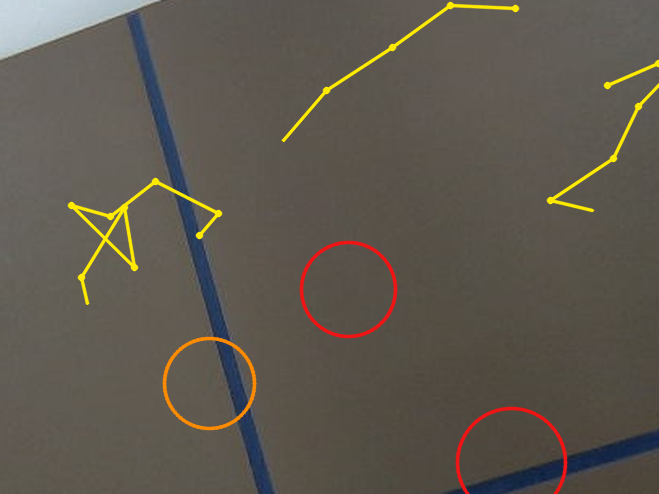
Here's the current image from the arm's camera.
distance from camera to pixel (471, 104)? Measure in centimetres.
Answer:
51.4 cm
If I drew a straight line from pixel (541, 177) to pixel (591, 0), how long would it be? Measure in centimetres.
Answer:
13.0 cm
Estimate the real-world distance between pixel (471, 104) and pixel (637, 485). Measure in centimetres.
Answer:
25.7 cm
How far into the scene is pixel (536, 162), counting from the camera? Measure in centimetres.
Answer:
50.0 cm
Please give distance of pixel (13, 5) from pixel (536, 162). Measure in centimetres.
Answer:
47.8 cm
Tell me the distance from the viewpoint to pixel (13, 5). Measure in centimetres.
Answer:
66.3 cm
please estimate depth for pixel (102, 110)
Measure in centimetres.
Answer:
53.9 cm
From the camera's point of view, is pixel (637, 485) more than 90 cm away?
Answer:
no
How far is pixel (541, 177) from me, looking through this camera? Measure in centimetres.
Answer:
49.8 cm
